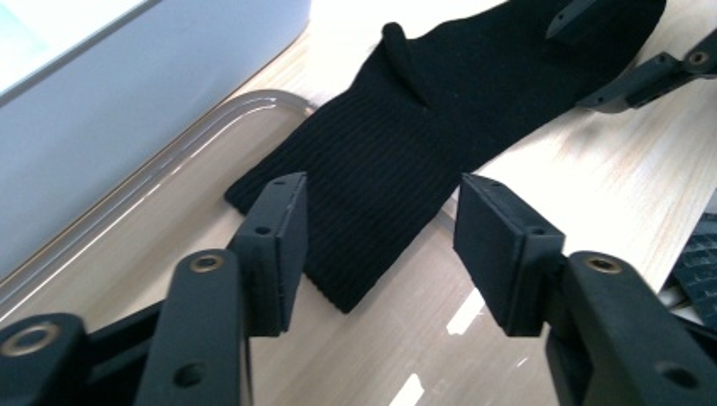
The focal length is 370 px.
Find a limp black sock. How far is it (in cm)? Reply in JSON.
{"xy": [457, 90], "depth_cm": 20.2}
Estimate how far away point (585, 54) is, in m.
0.219
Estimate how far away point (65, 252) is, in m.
0.152
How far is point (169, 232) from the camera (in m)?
0.160
